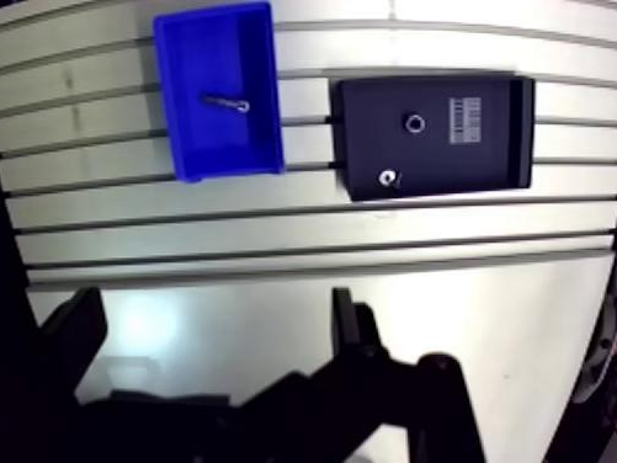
Query: In this picture, how far from the camera is the spot at x=574, y=272, in centimeters? Leave out the unit.
Result: 56.6
Query: Is the spot at x=180, y=59 more in the foreground than the spot at x=297, y=250? True or false?
Result: true
Query: What's the z-distance of the spot at x=52, y=142 from the camera, in centimeters? Leave out the unit.
Result: 46.9
Query: How far from the camera would you say the spot at x=154, y=323 is, in centimeters? Leave out the unit.
Result: 55.9
Query: please estimate depth for the spot at x=255, y=68
[centimeters] Leave out the unit.
Result: 44.2
Query: Tell me how far into the scene the spot at x=308, y=346 sits, measured from the camera. [centimeters] Leave out the unit.
Result: 58.9
